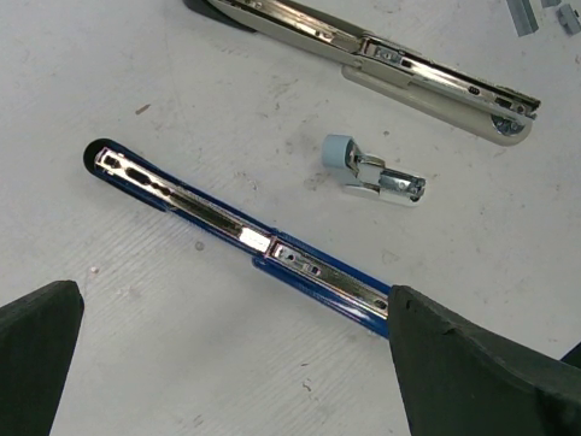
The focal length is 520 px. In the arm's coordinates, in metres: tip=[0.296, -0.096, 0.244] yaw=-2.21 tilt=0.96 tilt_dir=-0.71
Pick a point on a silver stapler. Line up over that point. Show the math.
Silver stapler: at (475, 105)
Spot straight below the gripper: (216, 280)
Error right in the image ≈ 0.191 m
Error up in the image ≈ 0.132 m
Image right, in the arm's axes = (cos(yaw), sin(yaw)) = (cos(-2.21), sin(-2.21)) = (-0.597, -0.803)
Image up, in the arm's axes = (-sin(yaw), cos(yaw)) = (0.803, -0.597)
Move = error right * image right + error up * image up = 0.191 * (-0.597, -0.803) + 0.132 * (0.803, -0.597) = (-0.008, -0.232) m
Goal = tip + move = (0.296, -0.096) + (-0.008, -0.232) = (0.288, -0.328) m
Length of the move = sqrt((-0.008)^2 + (-0.232)^2) = 0.232 m
Lined up before the move (within 0.02 m)? 0.232 >= 0.02, so no
